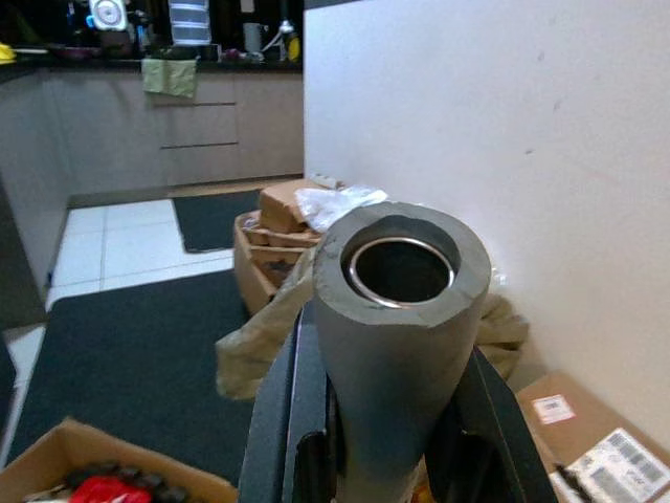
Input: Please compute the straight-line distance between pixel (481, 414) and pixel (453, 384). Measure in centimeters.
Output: 0.8 cm.
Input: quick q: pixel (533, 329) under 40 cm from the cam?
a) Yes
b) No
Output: b
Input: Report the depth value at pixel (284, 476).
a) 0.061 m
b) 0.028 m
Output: a
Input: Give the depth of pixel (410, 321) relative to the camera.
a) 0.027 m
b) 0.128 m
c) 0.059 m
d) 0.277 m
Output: c
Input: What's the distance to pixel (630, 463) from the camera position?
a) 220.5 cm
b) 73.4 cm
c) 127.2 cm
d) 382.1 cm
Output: b
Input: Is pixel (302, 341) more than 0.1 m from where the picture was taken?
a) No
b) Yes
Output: a
